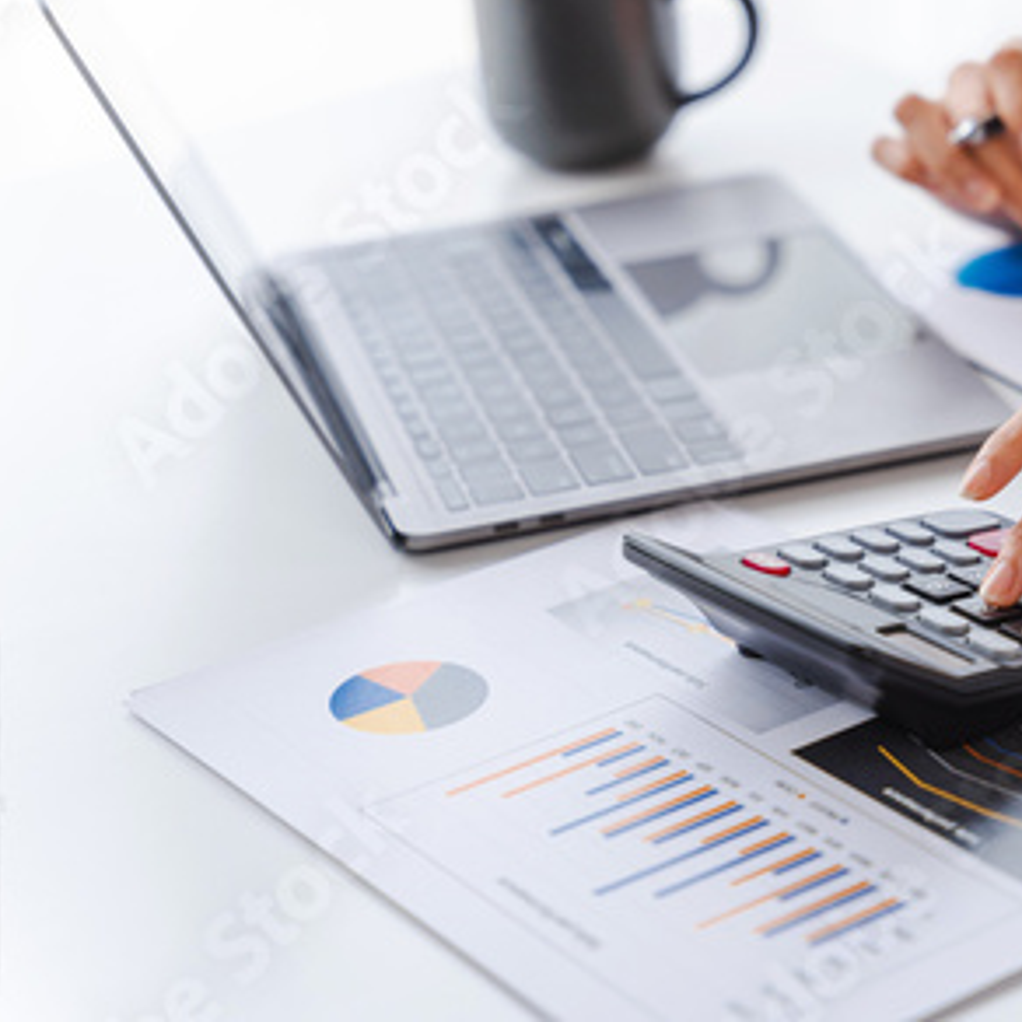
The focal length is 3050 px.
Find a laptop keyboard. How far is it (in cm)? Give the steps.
Location: (523, 369)
Edges: (323, 264), (736, 460)
Span in pixels = sqrt((736 - 323)^2 + (460 - 264)^2) = 457 px
Real span ≈ 16.9 cm
Depth = focal length * real span / span in pixels = 3050 * 16.9 / 457 = 112.8 cm
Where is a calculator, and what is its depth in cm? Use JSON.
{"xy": [932, 621], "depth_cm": 93.2}
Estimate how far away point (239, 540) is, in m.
1.04
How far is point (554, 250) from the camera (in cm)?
123.7
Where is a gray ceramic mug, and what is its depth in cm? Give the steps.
Location: (586, 47)
Edges: (481, 47), (754, 43)
Span in pixels = sqrt((754 - 481)^2 + (47 - 43)^2) = 273 px
Real span ≈ 11.8 cm
Depth = focal length * real span / span in pixels = 3050 * 11.8 / 273 = 131.8 cm
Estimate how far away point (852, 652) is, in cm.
90.4
